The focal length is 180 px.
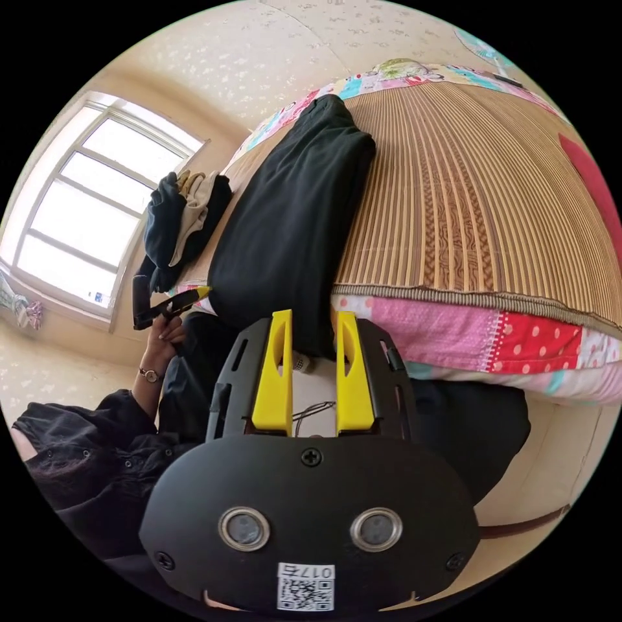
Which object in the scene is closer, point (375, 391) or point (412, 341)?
point (375, 391)

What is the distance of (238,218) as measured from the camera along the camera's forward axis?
402 millimetres

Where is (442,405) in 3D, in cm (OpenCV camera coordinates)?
(14.1, 9.4, 15.3)

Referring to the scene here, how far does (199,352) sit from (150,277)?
0.574 m

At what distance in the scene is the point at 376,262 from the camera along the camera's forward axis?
185mm

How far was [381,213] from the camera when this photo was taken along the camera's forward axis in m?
0.200

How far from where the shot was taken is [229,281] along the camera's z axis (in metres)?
0.329

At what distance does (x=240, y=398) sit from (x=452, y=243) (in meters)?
0.215

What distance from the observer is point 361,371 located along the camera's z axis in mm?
78

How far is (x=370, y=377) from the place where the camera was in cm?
7.5

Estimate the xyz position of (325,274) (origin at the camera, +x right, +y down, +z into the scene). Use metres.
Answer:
(0.015, -0.050, 0.205)

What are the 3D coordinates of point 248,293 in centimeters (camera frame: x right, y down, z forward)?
(-10.5, -4.2, 28.8)

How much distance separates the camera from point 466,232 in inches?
5.25

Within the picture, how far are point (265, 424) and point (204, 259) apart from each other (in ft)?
2.004

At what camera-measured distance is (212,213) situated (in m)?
0.559

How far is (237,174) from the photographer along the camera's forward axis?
0.707 meters

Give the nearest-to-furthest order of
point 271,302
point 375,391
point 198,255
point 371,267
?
1. point 375,391
2. point 371,267
3. point 271,302
4. point 198,255

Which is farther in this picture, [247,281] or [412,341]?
[247,281]

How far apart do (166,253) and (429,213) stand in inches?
28.65

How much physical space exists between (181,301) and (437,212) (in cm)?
45.1

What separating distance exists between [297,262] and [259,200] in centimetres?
25.3

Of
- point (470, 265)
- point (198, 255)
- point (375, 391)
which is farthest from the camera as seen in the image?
point (198, 255)

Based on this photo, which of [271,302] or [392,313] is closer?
[392,313]
